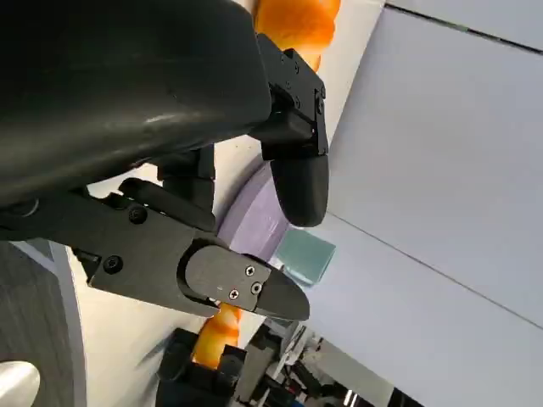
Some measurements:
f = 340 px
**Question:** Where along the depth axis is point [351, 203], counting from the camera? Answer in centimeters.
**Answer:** It's about 70.7 cm away.

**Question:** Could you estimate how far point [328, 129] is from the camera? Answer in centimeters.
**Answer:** About 61.0 cm from the camera.

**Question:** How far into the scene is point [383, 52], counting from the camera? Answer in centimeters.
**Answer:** That's 56.9 cm.

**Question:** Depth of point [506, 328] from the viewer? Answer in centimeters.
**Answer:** Depth: 60.5 cm.

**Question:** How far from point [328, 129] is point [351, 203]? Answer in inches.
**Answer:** I'd say 7.0 in.

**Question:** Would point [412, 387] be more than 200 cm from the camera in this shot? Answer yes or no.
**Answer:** no

